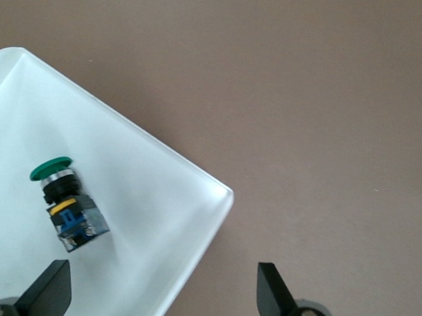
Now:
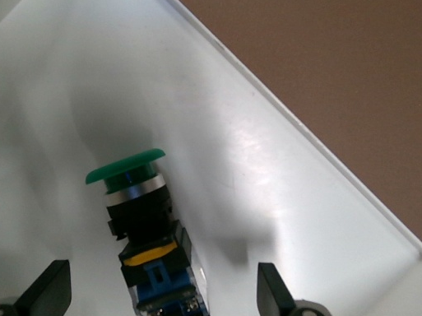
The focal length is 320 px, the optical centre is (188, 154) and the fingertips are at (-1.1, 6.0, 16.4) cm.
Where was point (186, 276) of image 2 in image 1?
[81, 215]
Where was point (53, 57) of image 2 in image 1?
[11, 123]
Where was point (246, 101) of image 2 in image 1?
[116, 125]
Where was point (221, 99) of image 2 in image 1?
[102, 126]
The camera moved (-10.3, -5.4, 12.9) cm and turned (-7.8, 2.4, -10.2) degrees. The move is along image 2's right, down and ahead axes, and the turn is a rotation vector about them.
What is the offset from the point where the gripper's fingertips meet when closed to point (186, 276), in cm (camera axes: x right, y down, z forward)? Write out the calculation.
In image 1: (81, 215)
Lens distortion: small
Corrected for the turn = (81, 215) rotated by (7.8, -2.4, 10.2) degrees = (62, 151)
Parallax in y = 151 - 276 = -125 px
Pixels from centre = 151 - 154 = -3 px
Depth = (focal length * move down - pixels from centre * move ahead) / parallax = (320 * (-5.4) - (-3) * 12.9) / (-125) = (-1728 - (-38.7)) / (-125) = -1689.3 / (-125) = 13.5 cm
Right of the camera = (x - centre x) * depth / focal length = (186 - 188) * 13.5 / 320 = -0.1 cm
Down from the camera = (y - centre y) * depth / focal length = (276 - 154) * 13.5 / 320 = 5.1 cm
Offset = (right, down, depth) - fingertips = (-0.1, 5.1, 13.5) - (-1.1, 6.0, 16.4) = (1.0, -0.9, -2.9) cm
If I closed now, would that point be between the fingertips? maybe
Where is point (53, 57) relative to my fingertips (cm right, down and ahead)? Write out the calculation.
In image 1: (11, 123)
Lens distortion: small
Corrected for the turn = (11, 123) rotated by (7.8, -2.4, 10.2) degrees = (0, 43)
Parallax in x = 0 - 53 = -53 px
Pixels from centre = 0 - 188 = -188 px
Depth = (focal length * move right - pixels from centre * move ahead) / parallax = (320 * (-10.3) - (-188) * 12.9) / (-53) = (-3296 - (-2425.2)) / (-53) = -870.8 / (-53) = 16.4 cm
Right of the camera = (x - centre x) * depth / focal length = (53 - 188) * 16.4 / 320 = -6.9 cm
Down from the camera = (y - centre y) * depth / focal length = (57 - 154) * 16.4 / 320 = -5.0 cm
Offset = (right, down, depth) - fingertips = (-6.9, -5.0, 16.4) - (-1.1, 6.0, 16.4) = (-5.8, -11.0, 0.0) cm
If I closed now, would that point be between the fingertips? no
